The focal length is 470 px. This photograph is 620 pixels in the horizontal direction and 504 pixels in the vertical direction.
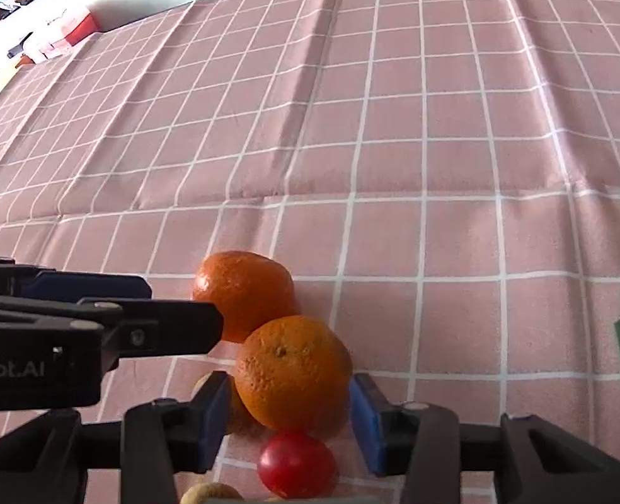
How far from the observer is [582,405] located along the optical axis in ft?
0.52

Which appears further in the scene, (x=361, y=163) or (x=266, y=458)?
(x=361, y=163)

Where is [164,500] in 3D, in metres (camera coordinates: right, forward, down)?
(-0.021, 0.058, 0.035)

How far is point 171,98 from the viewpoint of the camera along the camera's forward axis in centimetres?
38.2

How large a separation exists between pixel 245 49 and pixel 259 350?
1.021 feet

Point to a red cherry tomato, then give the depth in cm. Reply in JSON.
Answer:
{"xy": [297, 465], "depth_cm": 16.0}

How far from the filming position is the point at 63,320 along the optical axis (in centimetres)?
10.2

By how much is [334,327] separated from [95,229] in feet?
0.63

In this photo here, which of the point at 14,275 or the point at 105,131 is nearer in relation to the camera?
the point at 14,275

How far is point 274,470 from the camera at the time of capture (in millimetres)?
161

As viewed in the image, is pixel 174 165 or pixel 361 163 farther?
pixel 174 165

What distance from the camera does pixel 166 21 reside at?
50.4 centimetres

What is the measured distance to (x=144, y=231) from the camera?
0.941ft

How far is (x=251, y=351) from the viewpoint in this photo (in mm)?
176

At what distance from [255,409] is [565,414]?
122mm

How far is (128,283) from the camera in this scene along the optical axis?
193 mm

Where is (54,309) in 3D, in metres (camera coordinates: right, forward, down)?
(-0.067, 0.111, 0.015)

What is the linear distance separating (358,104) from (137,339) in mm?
223
